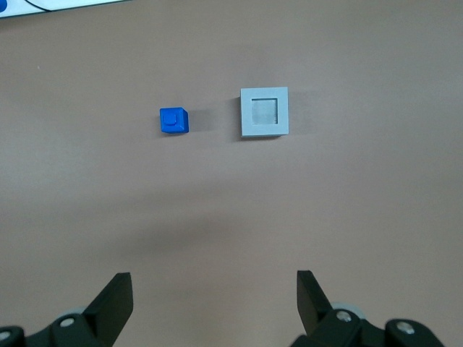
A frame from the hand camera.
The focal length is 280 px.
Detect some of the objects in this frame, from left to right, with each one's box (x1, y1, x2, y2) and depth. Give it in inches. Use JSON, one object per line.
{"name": "blue cube", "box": [160, 107, 189, 134], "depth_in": 21.3}
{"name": "light blue square block", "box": [241, 87, 289, 137], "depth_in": 21.4}

